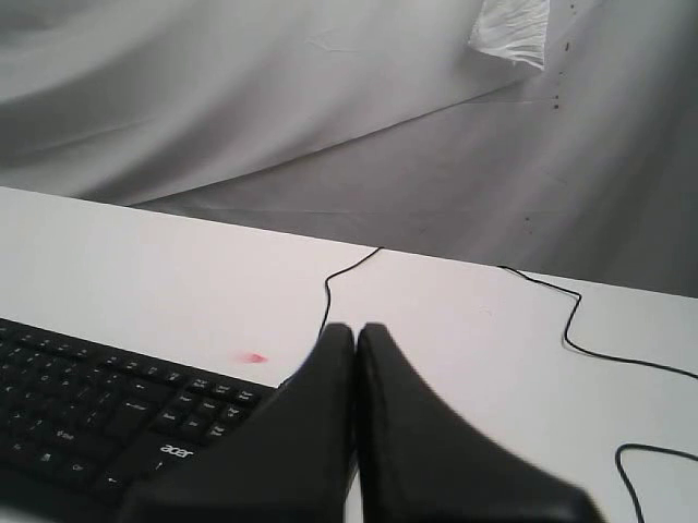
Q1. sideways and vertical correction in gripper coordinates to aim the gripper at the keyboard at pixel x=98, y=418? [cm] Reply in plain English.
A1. It's 17.1 centimetres left and 17.2 centimetres down in the gripper's frame.

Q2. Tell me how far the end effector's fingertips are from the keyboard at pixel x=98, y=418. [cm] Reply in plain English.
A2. Distance is 31.9 centimetres.

